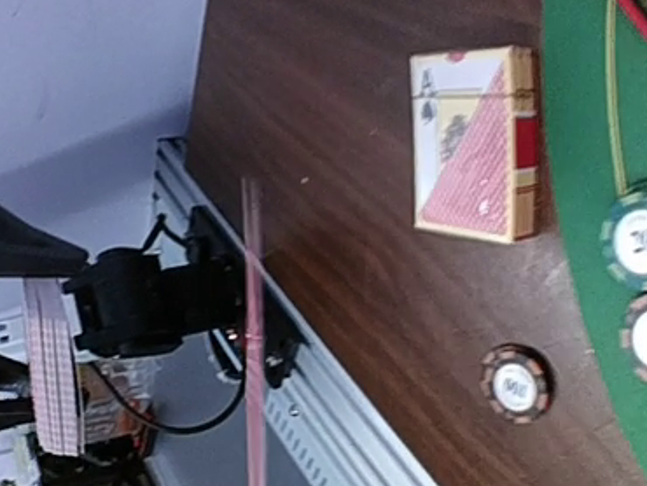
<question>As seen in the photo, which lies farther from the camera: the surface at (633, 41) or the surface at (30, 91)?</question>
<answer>The surface at (30, 91).</answer>
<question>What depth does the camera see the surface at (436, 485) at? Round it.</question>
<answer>36 centimeters.</answer>
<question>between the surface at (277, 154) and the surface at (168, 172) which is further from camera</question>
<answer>The surface at (168, 172).</answer>
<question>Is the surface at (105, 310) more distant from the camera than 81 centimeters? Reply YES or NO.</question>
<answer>NO.</answer>
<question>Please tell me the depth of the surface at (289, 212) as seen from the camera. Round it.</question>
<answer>46 centimeters.</answer>
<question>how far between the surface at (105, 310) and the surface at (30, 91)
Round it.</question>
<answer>26 centimeters.</answer>
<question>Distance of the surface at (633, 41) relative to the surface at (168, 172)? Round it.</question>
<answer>53 centimeters.</answer>
